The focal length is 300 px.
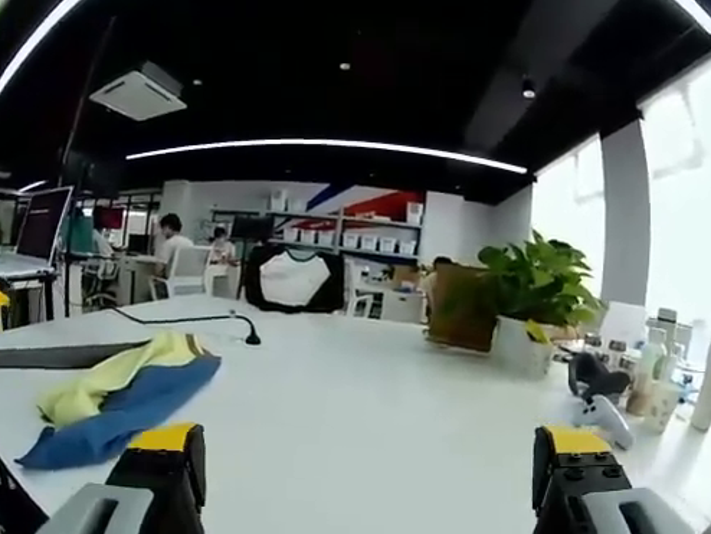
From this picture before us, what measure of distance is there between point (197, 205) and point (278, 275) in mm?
5497

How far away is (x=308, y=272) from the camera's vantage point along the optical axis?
1.357 meters

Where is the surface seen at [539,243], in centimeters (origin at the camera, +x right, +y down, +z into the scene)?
(45.4, -6.6, 65.7)

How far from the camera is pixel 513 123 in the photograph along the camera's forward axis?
2812mm

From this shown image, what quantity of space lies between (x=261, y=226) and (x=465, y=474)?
408.7 cm

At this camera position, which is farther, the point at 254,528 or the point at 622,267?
the point at 622,267

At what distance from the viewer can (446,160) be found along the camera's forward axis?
4596 millimetres

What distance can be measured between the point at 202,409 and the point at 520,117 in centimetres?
354.4

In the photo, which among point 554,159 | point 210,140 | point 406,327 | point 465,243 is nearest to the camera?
point 406,327

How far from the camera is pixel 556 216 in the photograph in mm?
3149

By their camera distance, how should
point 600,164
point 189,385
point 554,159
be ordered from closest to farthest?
point 189,385
point 600,164
point 554,159

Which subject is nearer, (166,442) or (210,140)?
(166,442)

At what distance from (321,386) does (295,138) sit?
13.455ft

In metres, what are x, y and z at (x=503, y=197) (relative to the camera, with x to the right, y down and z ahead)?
(2.631, -1.294, 4.928)

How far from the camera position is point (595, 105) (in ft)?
6.172

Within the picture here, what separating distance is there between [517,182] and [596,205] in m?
2.077

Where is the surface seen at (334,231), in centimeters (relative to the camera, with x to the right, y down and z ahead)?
(-37.6, -64.9, 543.8)

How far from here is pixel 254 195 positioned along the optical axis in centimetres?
572.5

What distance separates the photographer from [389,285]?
3.369 meters

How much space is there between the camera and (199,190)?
18.883 feet

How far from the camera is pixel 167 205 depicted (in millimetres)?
5741

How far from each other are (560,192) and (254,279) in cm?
360.2

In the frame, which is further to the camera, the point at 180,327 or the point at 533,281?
the point at 180,327
